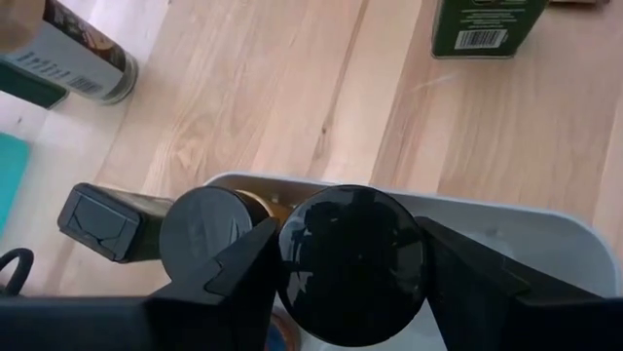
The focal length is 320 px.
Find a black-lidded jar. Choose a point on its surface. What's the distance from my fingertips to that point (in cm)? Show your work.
Where the fingertips would meet: pixel (343, 233), depth ≈ 11.0 cm
Black-lidded jar: pixel (350, 263), depth ≈ 8.3 cm
Ahead = object depth - fingertip depth = 8.3 - 11.0 = -2.7 cm
Right of the fingertips ≈ 0.0 cm
Down from the fingertips ≈ 0.3 cm
Total distance = sqrt(ahead^2 + right^2 + down^2) = sqrt((-2.7)^2 + 0.0^2 + 0.3^2) = 2.7 cm
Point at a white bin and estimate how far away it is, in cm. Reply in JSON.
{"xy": [545, 234], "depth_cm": 19.2}
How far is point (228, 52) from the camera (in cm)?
28.0
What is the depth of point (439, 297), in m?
0.08
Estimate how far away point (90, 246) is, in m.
0.18
